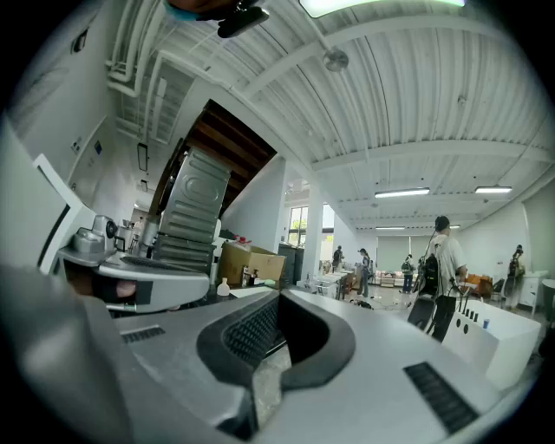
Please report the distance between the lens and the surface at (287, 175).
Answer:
Looks like 81.3 in.
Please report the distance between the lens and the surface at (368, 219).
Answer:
Looks like 175.1 in.
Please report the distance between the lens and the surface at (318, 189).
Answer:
Looks like 100.2 in.
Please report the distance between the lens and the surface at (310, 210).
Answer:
Looks like 100.6 in.
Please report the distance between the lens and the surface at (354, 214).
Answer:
Looks like 176.5 in.
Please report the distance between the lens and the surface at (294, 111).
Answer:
Looks like 55.6 in.
